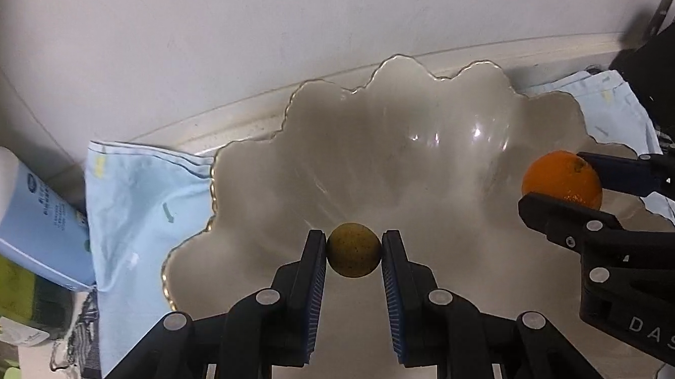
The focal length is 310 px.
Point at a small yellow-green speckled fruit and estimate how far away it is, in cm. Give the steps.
Location: (355, 249)
Edges: (354, 222), (354, 278)
Size in pixels = 278 - 222 = 56 px
Real size ≈ 2.2 cm
Depth = focal length * real size / size in pixels = 310 * 2.2 / 56 = 12.2 cm
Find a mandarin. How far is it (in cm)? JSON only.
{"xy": [560, 180], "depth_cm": 12.4}
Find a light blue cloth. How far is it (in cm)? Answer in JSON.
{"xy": [140, 200], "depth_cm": 17.3}
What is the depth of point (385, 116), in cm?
19.7
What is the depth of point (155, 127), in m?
0.172
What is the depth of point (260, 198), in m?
0.160
